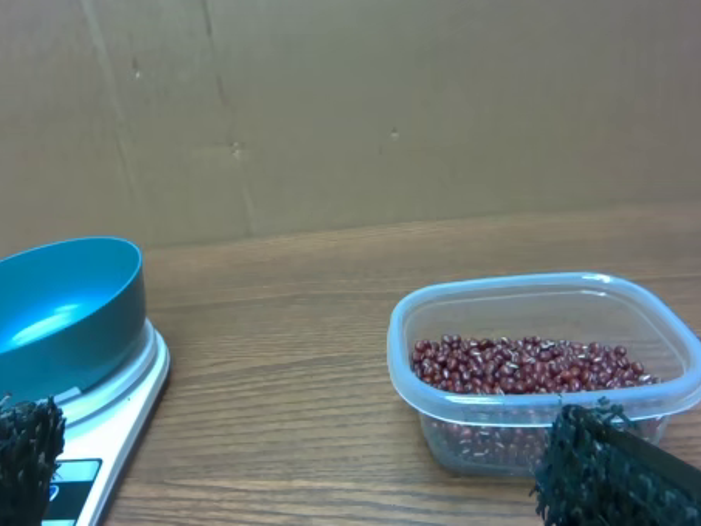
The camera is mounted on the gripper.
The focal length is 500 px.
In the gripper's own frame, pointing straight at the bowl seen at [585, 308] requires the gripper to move down.
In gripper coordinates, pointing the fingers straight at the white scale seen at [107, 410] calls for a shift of 142 millimetres to the left and 181 millimetres down.
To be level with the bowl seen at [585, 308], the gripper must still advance 209 millimetres.
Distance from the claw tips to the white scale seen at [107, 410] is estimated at 304 millimetres.
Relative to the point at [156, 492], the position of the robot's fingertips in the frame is higher.
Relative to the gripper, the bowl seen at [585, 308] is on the right.
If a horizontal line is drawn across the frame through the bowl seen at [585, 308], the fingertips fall below it.
